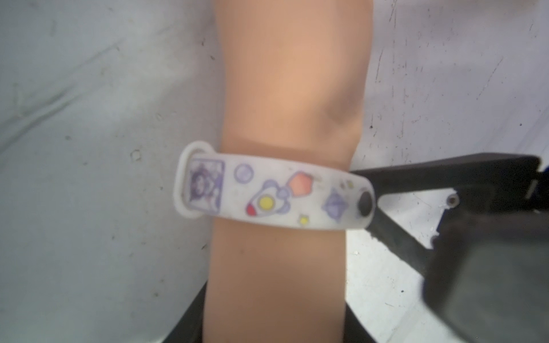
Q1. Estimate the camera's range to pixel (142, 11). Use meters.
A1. I'd say 0.067 meters.

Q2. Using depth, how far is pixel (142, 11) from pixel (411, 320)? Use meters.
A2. That's roughly 0.235 meters.

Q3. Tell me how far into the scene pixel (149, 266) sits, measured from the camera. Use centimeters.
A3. Roughly 7.8 centimeters.

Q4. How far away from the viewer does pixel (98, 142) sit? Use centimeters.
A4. The camera is 6.7 centimeters from pixel (98, 142).

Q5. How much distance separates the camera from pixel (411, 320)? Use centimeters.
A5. 14.7 centimeters from the camera.

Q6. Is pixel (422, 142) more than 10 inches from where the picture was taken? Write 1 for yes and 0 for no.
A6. 0

